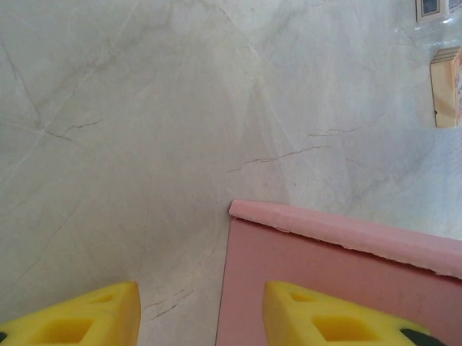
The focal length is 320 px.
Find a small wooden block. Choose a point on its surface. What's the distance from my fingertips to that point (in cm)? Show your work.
Where the fingertips would meet: pixel (201, 298), depth ≈ 9.3 cm
Small wooden block: pixel (447, 64), depth ≈ 24.3 cm
Forward = object depth - fingertip depth = 24.3 - 9.3 = 15.0 cm
Right of the fingertips ≈ 19.1 cm
Down from the fingertips ≈ -12.4 cm
Straight-line distance = √(forward² + right² + down²) = √(15.0² + 19.1² + (-12.4)²) = 27.3 cm
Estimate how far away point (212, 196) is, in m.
0.116
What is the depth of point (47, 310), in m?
0.072
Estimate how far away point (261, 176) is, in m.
0.132
